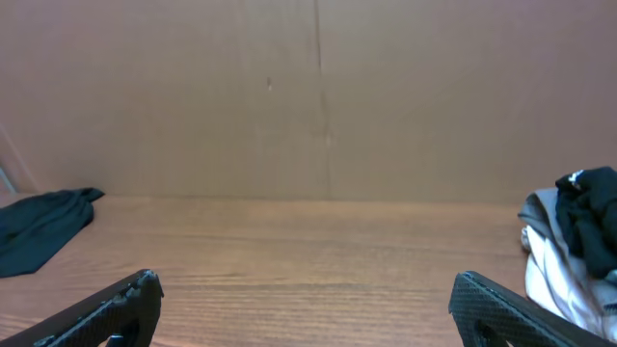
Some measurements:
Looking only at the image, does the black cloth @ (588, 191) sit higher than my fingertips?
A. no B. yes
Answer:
B
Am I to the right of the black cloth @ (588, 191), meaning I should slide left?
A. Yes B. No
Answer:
B
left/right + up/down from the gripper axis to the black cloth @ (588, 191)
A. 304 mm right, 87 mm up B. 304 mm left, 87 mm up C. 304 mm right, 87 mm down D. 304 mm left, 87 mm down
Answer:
C
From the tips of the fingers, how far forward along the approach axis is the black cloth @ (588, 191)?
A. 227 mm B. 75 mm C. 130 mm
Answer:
A
